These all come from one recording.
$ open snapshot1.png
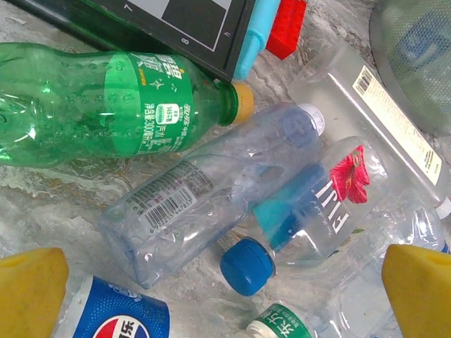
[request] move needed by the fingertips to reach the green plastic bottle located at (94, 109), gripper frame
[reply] It needs 61mm left, 23mm up and 73mm forward.
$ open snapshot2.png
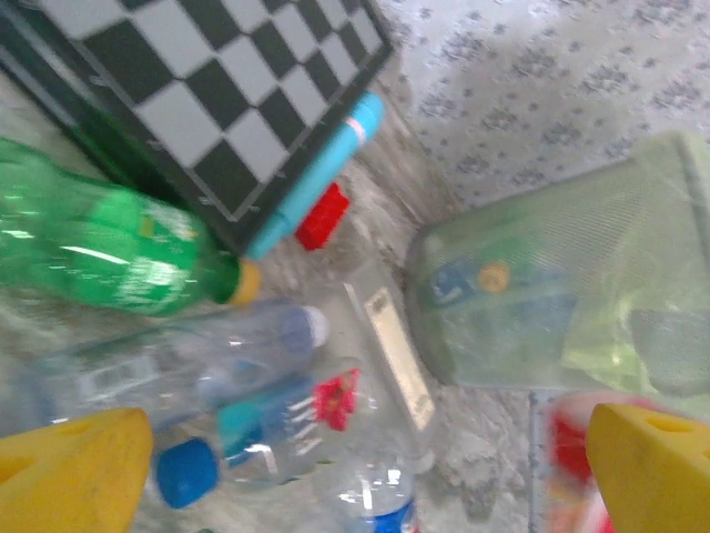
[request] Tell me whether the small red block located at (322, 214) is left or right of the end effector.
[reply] For the small red block located at (322, 214), it's left.
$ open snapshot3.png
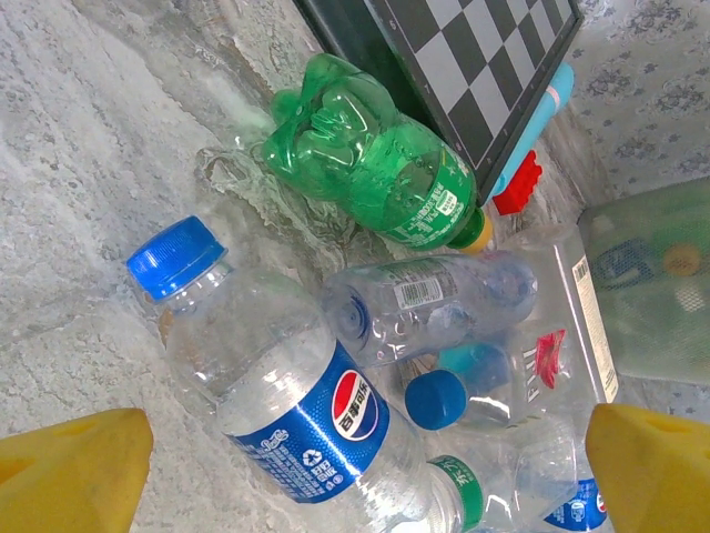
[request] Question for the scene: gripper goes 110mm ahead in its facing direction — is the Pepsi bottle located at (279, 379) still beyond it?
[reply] no
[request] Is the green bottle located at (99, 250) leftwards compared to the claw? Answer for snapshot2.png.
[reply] yes
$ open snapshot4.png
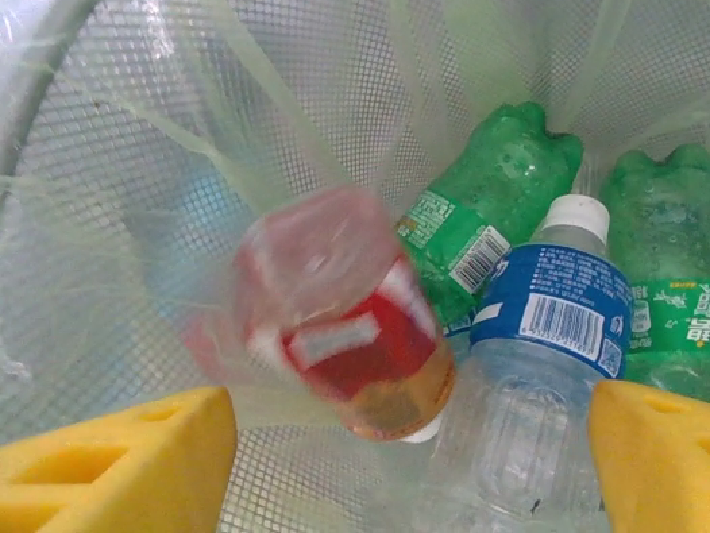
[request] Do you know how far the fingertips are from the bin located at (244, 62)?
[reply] That's about 123mm.
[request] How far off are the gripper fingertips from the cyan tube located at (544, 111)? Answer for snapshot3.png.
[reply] I estimate 380mm.
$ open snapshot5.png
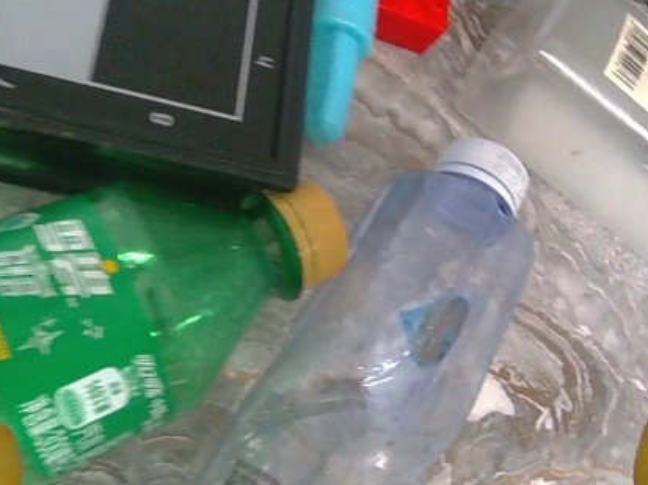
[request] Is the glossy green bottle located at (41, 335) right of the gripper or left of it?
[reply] The glossy green bottle located at (41, 335)? left.
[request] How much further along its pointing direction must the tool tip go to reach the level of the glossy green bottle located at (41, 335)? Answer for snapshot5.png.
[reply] It's 30mm.
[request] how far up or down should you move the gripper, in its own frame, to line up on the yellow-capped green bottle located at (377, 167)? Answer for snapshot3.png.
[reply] 29mm up relative to the gripper axis.
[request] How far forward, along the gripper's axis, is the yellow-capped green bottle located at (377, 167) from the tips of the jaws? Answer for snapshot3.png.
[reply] 123mm forward.
